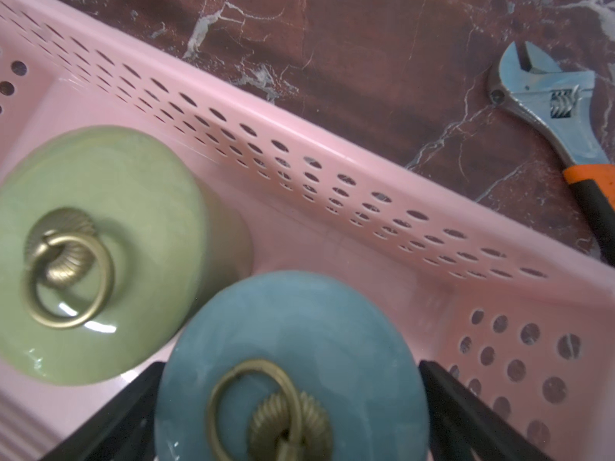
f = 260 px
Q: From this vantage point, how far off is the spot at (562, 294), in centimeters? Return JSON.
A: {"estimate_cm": 10}
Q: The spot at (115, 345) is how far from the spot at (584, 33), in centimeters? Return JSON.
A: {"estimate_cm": 31}
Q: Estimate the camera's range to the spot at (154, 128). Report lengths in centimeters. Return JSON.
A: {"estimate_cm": 17}
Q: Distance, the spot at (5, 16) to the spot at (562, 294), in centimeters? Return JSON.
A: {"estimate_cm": 28}
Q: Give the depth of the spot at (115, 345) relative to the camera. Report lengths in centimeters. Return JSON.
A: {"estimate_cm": 7}
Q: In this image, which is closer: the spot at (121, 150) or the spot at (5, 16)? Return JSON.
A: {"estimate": "spot at (121, 150)"}
